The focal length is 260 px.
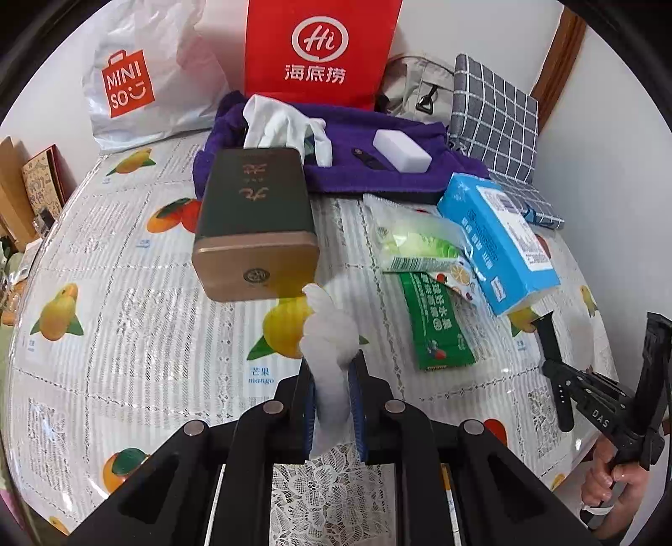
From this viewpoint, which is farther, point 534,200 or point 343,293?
point 534,200

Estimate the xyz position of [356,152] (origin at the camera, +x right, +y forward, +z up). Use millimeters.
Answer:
(33, 315, 191)

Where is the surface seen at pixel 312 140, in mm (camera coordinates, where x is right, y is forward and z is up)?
(-23, 258, 172)

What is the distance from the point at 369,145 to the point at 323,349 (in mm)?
346

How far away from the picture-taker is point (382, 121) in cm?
36.9

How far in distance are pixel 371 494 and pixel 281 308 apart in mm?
152

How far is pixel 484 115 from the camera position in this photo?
316 millimetres

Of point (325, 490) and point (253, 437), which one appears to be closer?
point (253, 437)

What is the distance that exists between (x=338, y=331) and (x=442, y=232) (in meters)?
0.162

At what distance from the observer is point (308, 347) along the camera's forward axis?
0.113m

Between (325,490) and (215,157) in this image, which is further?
(215,157)

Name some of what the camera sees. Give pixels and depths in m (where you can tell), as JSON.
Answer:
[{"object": "crumpled white tissue", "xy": [330, 340], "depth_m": 0.114}, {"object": "purple towel", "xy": [357, 168]}, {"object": "red bag", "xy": [319, 51]}, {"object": "worktop", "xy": [126, 303], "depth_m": 0.167}]

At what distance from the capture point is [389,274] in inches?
8.98

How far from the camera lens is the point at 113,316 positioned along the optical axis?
15.8 cm

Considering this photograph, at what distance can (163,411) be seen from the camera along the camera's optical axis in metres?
0.135

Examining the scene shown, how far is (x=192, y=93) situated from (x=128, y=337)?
0.333 m

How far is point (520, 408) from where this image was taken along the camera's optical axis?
0.585ft

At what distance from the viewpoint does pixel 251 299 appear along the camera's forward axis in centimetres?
19.2
